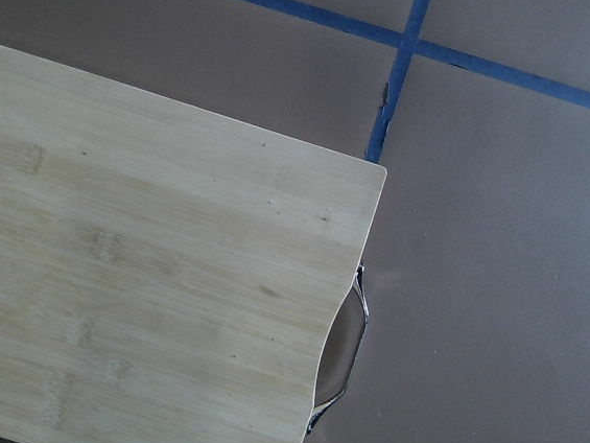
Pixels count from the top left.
- I need the actual distance from point <57, 149> to point <243, 186>, not the on-screen one. [cm]
= 12.2
- Could you check if point <110, 315> is closer to the camera than 16 centimeters?
= No
- Range to point <81, 296>? [cm]
= 31.4
- I want to know how far point <81, 296> is from point <532, 27>. [cm]
= 34.9
- Give the 3D distance separating point <479, 20> and point <90, 84>. [cm]
= 26.2
- Depth estimate for point <57, 149>, please. [cm]
= 31.1
- What's the depth to point <243, 186>? [cm]
= 31.4
- depth of point <479, 20>
[cm]
= 32.4
